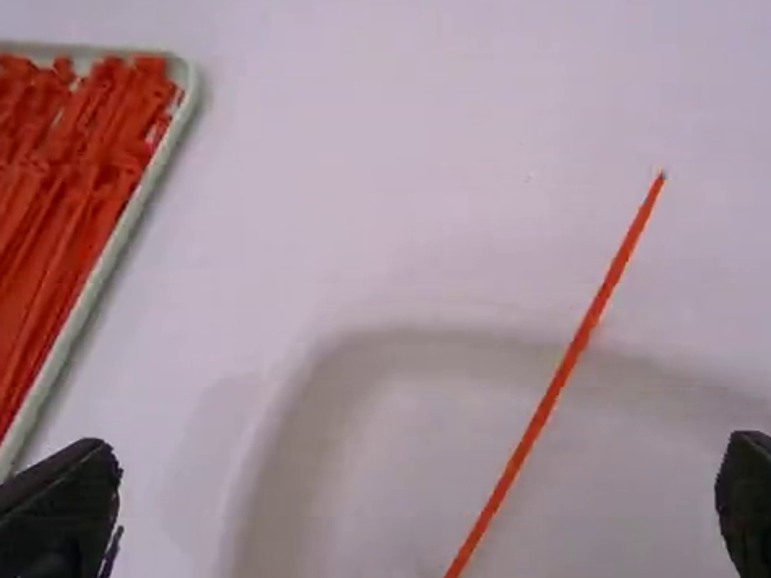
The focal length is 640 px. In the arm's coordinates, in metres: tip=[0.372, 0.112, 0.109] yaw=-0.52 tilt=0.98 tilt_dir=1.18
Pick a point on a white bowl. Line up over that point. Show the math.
White bowl: pixel (289, 491)
Where the gripper would land: (509, 542)
Error right in the image ≈ -0.075 m
Error up in the image ≈ 0.017 m
Image right, in the arm's axes = (cos(yaw), sin(yaw)) = (cos(-0.52), sin(-0.52)) = (0.868, -0.497)
Image up, in the arm's axes = (-sin(yaw), cos(yaw)) = (0.497, 0.868)
Move = error right * image right + error up * image up = -0.075 * (0.868, -0.497) + 0.017 * (0.497, 0.868) = (-0.057, 0.052) m
Goal = tip + move = (0.372, 0.112) + (-0.057, 0.052) = (0.315, 0.164) m
Distance to move = sqrt((-0.057)^2 + 0.052^2) = 0.077 m
Lined up to begin with (within 0.02 m)? 0.077 >= 0.02, so no
